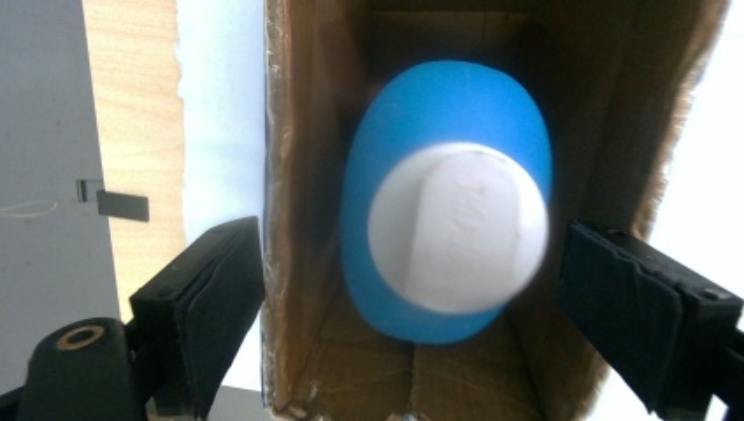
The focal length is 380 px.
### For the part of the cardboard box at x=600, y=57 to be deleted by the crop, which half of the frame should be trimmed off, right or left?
right

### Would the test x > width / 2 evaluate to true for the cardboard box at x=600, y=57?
yes

